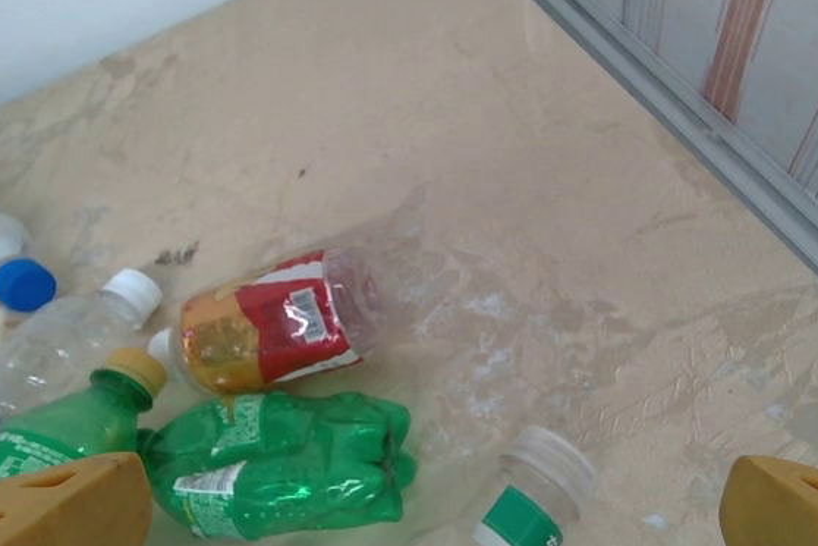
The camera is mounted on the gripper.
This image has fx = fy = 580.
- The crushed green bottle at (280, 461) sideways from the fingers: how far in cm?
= left by 6.8
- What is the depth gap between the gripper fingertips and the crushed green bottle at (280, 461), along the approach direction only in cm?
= 11.9
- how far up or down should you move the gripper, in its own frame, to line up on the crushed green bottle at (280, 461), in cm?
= down by 11.4
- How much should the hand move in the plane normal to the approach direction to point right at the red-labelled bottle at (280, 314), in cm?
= left by 7.3, down by 6.6
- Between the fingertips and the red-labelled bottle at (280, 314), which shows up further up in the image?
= the red-labelled bottle at (280, 314)
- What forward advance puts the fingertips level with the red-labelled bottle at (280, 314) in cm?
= 16.4
